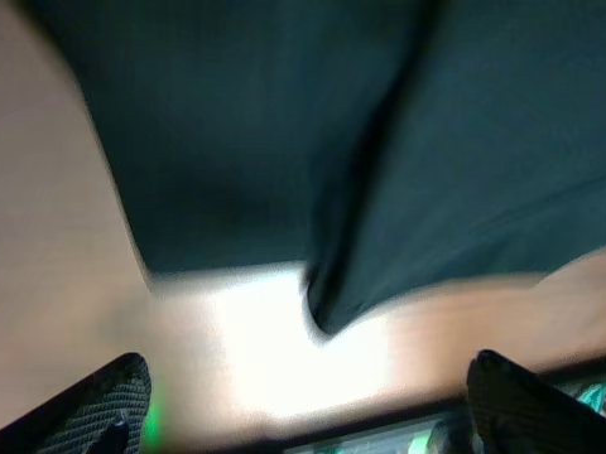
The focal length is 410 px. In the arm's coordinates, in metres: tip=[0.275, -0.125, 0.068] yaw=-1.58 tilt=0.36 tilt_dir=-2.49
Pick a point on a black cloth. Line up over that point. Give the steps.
Black cloth: pixel (462, 138)
Going straight down, the gripper lands at: (260, 178)
Gap right in the image ≈ 0.078 m
Gap up in the image ≈ 0.009 m
Image right, in the arm's axes = (cos(yaw), sin(yaw)) = (cos(-1.58), sin(-1.58)) = (-0.009, -1.000)
Image up, in the arm's axes = (-sin(yaw), cos(yaw)) = (1.000, -0.009)
Move = gap right · image right + gap up · image up = 0.078 · (-0.009, -1.000) + 0.009 · (1.000, -0.009) = (0.008, -0.078) m
Target = tip + move = (0.275, -0.125) + (0.008, -0.078) = (0.283, -0.203) m
Length of the move = √(0.008² + (-0.078)²) = 0.078 m
Lined up to begin with (within 0.02 m)? 0.078 ≥ 0.02, so no
